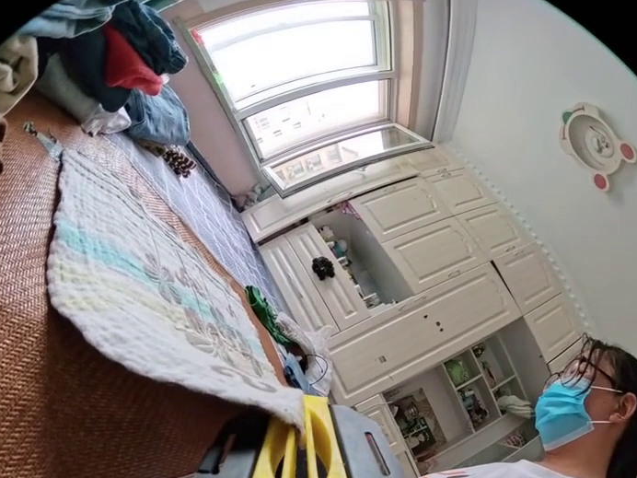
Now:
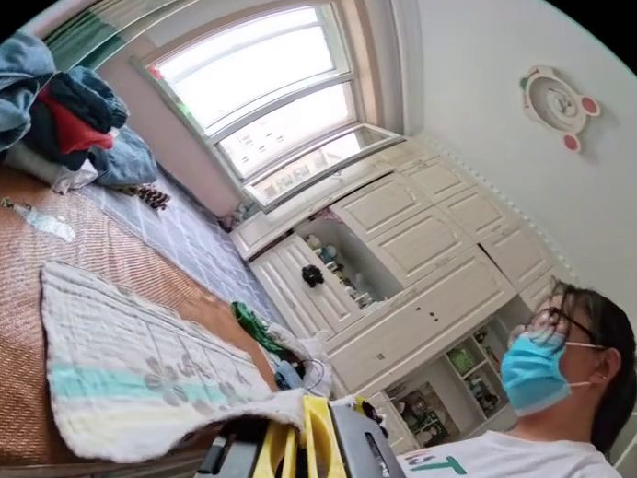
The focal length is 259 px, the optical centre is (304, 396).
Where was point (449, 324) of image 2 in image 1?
[453, 336]
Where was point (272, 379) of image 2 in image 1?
[280, 372]
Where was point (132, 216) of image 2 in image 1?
[157, 177]
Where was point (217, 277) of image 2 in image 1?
[232, 257]
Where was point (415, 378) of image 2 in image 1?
[411, 383]
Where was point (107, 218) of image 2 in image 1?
[135, 173]
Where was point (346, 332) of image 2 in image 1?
[351, 331]
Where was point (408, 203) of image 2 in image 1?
[427, 210]
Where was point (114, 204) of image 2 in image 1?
[142, 160]
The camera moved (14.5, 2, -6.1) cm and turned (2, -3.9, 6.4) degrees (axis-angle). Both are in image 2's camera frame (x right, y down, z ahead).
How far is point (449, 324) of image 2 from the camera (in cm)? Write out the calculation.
Same point in image 1: (453, 336)
Lens distortion: too large to triangulate
Depth ~ 243.9 cm
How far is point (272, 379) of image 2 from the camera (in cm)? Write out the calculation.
Same point in image 1: (280, 372)
Lens distortion: small
With the camera's turn undone = (280, 372) rotated by (-2, 3.9, -6.4) degrees = (296, 383)
Disparity in x = 296 - 272 = 24 px
Pixels from centre = 296 - 304 = -8 px
Depth = (focal length * move right - pixels from centre * move ahead) / disparity = (259 * 14.5 - (-8) * (-6.1)) / 24 = (3755.5 - 48.8) / 24 = 3706.7 / 24 = 154.4 cm
